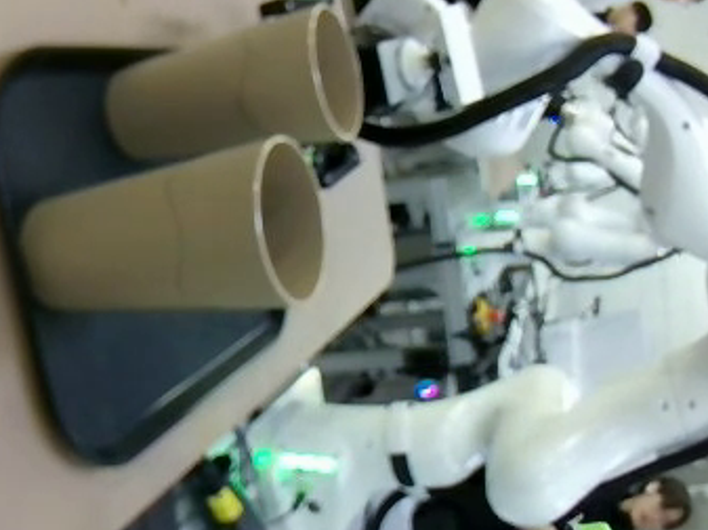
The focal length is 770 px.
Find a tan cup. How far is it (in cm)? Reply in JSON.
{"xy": [284, 74], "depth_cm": 43.5}
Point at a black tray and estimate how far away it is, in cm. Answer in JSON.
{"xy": [120, 373], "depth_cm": 49.5}
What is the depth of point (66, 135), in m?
0.465
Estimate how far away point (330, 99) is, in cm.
50.0
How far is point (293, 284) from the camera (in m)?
0.404
